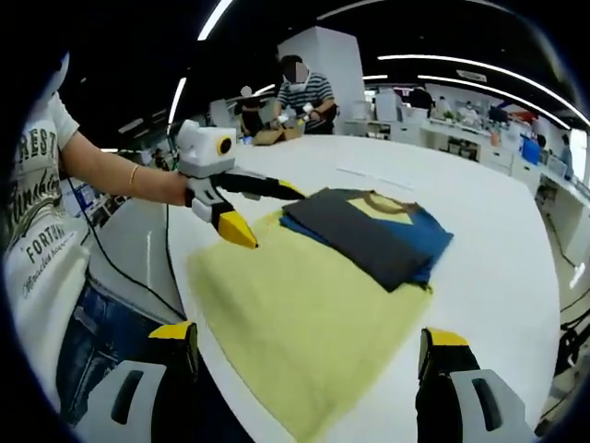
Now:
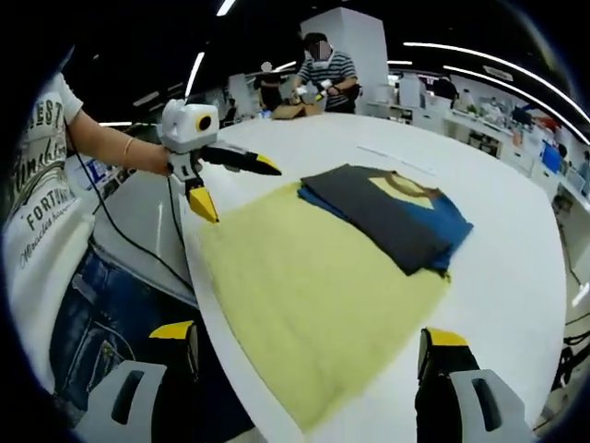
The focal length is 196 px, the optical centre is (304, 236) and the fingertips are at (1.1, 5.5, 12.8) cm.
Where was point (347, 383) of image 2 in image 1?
[338, 398]
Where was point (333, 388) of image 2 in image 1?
[324, 403]
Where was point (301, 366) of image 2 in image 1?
[293, 383]
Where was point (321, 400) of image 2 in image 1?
[313, 414]
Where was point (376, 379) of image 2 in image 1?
[367, 391]
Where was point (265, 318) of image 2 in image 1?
[256, 341]
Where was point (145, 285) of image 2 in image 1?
[141, 317]
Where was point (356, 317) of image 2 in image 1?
[342, 336]
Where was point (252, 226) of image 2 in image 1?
[238, 255]
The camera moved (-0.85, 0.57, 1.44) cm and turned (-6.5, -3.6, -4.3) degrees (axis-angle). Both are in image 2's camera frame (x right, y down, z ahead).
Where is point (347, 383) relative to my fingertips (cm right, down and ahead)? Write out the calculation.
Match in image 1: (338, 398)
Lens distortion: too large to triangulate
Depth by eye ≈ 14.2 cm
Right of the camera ≈ 3.9 cm
Down from the camera ≈ 13.8 cm
From the fingertips = (right, down, depth) - fingertips = (3.9, 13.8, 14.2) - (1.1, 5.5, 12.8) = (2.8, 8.3, 1.4) cm
Would the fingertips close on that exact spot? no
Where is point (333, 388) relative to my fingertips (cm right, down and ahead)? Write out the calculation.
Match in image 1: (324, 403)
Lens distortion: too large to triangulate
Depth by eye ≈ 14.0 cm
Right of the camera ≈ 2.6 cm
Down from the camera ≈ 14.1 cm
From the fingertips = (right, down, depth) - fingertips = (2.6, 14.1, 14.0) - (1.1, 5.5, 12.8) = (1.5, 8.6, 1.2) cm
Would the fingertips close on that exact spot? no
